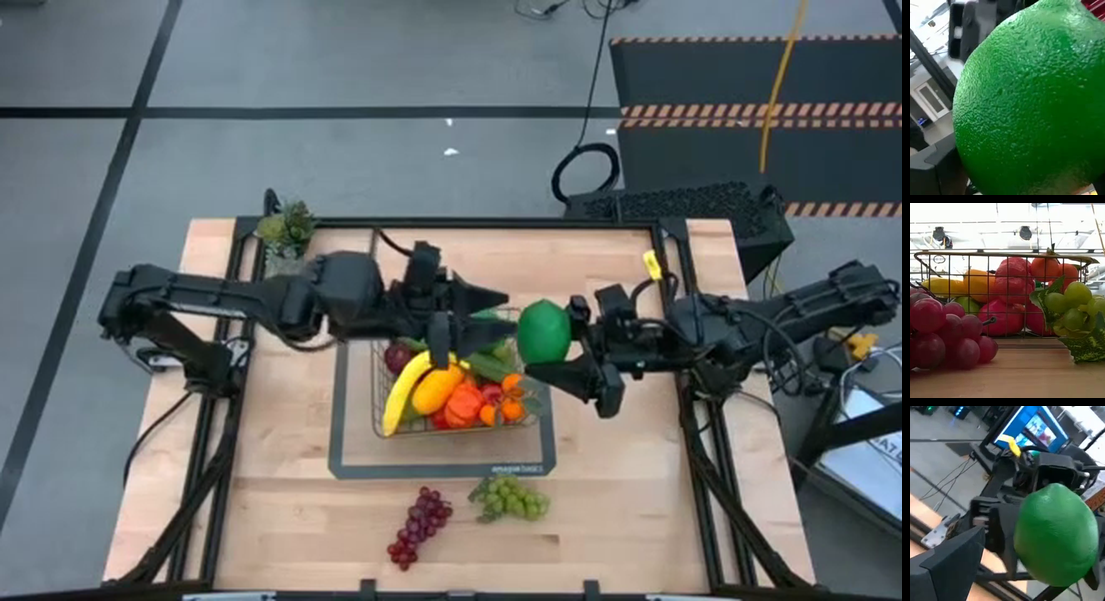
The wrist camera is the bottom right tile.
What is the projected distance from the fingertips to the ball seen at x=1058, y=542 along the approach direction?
about 6 millimeters

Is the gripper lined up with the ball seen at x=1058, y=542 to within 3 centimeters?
yes

